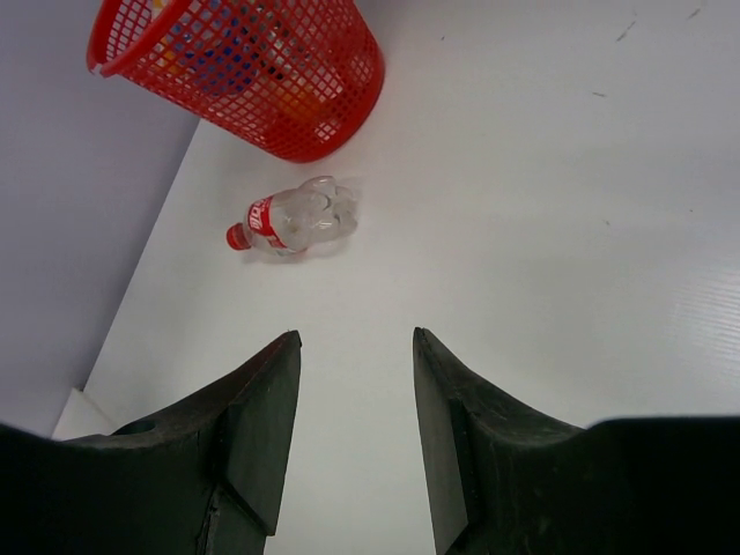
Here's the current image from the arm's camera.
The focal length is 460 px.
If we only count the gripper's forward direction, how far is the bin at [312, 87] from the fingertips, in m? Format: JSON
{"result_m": 0.345}
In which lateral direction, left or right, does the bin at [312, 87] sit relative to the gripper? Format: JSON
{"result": "left"}
